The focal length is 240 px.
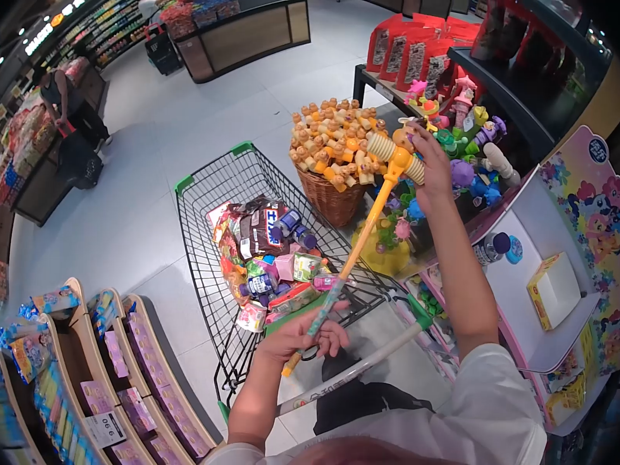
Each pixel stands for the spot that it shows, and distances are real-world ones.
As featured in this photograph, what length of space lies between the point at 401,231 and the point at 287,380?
1.05 m

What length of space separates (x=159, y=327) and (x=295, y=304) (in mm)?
1105

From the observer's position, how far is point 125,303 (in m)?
1.13

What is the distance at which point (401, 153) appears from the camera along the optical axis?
1.093 feet

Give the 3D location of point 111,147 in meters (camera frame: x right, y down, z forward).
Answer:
(-2.074, -0.934, 1.738)

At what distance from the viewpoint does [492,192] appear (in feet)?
1.45

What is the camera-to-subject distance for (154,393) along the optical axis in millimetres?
882

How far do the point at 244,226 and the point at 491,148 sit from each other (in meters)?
0.86

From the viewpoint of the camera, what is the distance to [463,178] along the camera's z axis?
409 mm

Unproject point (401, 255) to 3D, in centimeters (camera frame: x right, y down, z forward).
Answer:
(54.0, 13.1, 132.5)

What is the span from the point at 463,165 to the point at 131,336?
1664mm

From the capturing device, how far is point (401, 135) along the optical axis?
0.33 metres

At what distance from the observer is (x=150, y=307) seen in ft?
4.19

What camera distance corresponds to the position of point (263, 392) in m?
0.36

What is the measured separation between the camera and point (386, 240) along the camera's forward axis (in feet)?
3.93

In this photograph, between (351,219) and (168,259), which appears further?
(168,259)

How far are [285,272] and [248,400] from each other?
0.51 meters

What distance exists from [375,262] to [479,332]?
41.17 inches

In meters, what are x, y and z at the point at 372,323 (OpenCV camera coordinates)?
(0.341, 0.486, 1.190)
